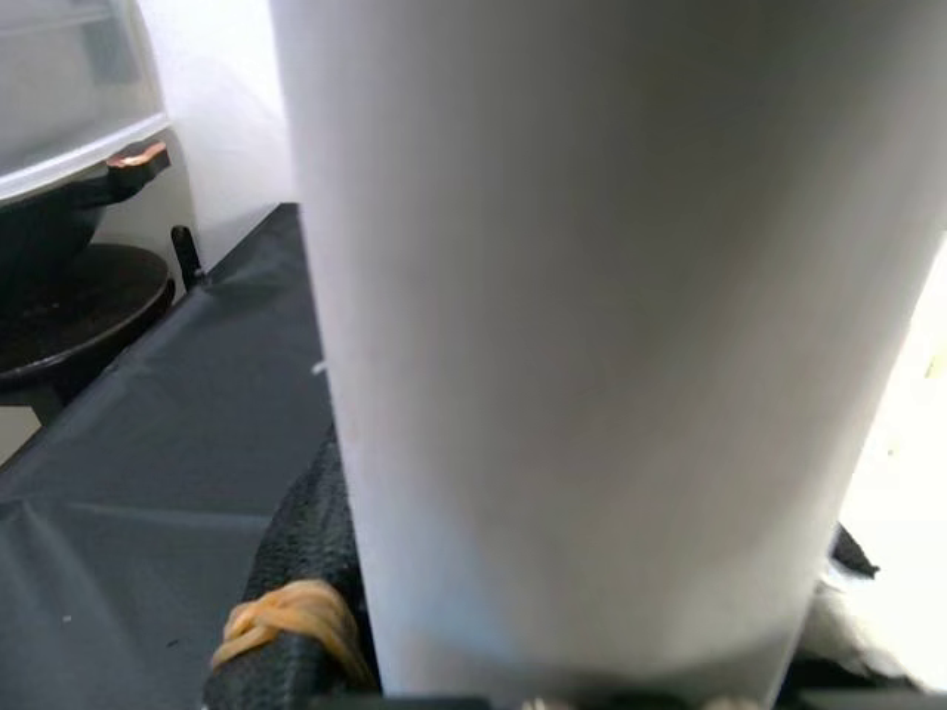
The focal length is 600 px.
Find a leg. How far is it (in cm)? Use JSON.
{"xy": [594, 340], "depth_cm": 4.6}
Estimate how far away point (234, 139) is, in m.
0.668
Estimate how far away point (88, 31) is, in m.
0.523
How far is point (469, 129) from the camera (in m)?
0.042
